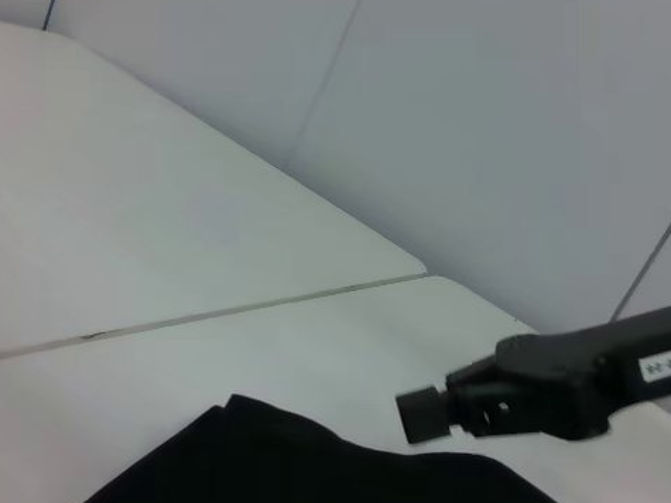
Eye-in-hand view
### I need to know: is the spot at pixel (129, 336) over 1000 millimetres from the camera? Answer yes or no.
no

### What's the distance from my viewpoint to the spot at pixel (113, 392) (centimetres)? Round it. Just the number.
42

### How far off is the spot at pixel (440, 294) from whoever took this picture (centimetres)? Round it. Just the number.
80

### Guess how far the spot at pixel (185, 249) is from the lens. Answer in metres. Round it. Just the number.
0.63

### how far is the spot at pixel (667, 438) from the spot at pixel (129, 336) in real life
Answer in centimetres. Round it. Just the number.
46

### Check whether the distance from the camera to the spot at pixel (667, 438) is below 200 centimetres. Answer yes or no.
yes

